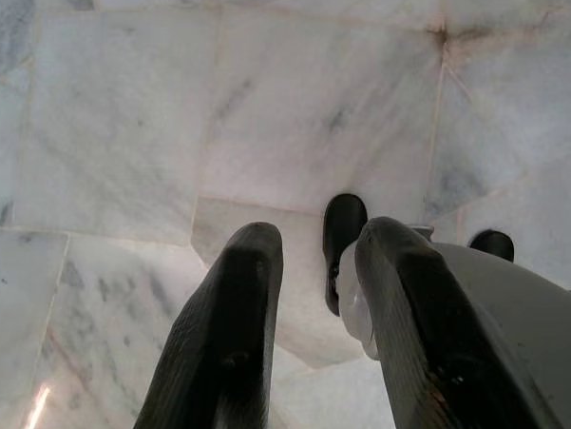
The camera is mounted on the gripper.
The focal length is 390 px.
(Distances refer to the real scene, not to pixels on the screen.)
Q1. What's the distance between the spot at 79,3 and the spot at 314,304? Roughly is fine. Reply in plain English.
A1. Between the spot at 79,3 and the spot at 314,304, the distance is 68 cm.

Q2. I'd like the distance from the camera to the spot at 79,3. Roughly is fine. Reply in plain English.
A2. The spot at 79,3 has a depth from the camera of 68 cm.

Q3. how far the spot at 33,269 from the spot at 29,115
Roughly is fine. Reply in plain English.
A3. Going straight from the spot at 33,269 to the spot at 29,115 covers 28 cm.

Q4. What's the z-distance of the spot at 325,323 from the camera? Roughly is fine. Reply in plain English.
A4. The range from the camera to the spot at 325,323 is 67 cm.

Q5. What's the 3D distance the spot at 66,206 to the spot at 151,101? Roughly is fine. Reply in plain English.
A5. The actual distance between the spot at 66,206 and the spot at 151,101 is close to 25 cm.

